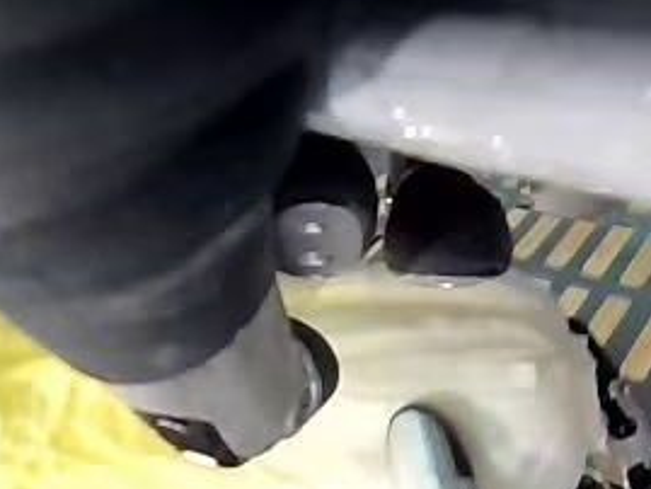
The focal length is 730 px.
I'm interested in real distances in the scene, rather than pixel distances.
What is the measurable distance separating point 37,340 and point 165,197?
0.088 feet

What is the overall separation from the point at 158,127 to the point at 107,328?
0.025 metres

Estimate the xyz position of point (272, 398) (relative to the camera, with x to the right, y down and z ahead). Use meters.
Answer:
(-0.007, 0.021, 0.097)

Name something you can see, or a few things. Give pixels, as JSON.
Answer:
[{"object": "cabbage", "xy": [180, 478]}]

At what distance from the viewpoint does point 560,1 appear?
0.065m

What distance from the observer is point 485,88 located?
0.220 feet

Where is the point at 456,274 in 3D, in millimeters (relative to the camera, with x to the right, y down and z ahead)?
(22, 5, 127)

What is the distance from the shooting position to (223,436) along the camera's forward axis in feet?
0.321

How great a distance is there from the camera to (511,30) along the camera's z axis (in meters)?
0.066

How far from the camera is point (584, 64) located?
0.063 meters

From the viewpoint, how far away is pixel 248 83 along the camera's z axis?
0.064 metres

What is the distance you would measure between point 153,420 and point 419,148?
5.0 cm

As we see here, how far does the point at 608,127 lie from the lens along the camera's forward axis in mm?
62

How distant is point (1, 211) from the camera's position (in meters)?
0.060

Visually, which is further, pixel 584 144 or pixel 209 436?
pixel 209 436

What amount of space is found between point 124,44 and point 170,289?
26mm

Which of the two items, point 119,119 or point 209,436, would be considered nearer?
point 119,119
